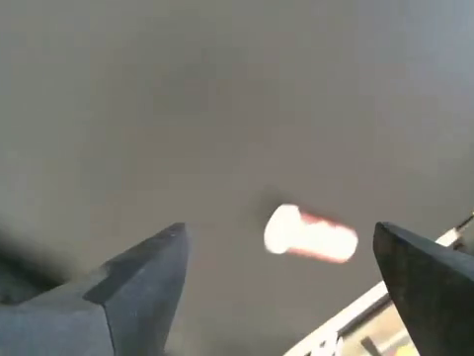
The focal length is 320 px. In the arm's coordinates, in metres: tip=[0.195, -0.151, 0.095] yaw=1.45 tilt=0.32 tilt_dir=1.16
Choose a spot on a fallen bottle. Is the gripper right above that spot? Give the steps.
Fallen bottle: at (312, 235)
Where the gripper would land: (217, 146)
Gap right in the picture ≈ 0.062 m
Gap up in the picture ≈ -0.069 m
Picture right, in the arm's axes = (cos(yaw), sin(yaw)) = (cos(1.45), sin(1.45)) = (0.121, 0.993)
Picture up, in the arm's axes = (-sin(yaw), cos(yaw)) = (-0.993, 0.121)
Move = gap right × picture right + gap up × picture up = 0.062 × (0.121, 0.993) + (-0.069) × (-0.993, 0.121) = (0.076, 0.053) m
New position = tip + move = (0.195, -0.151) + (0.076, 0.053) = (0.271, -0.098) m
Distance to move = √(0.076² + 0.053²) = 0.093 m
Lined up (within 0.02 m)? 0.093 ≥ 0.02, so no
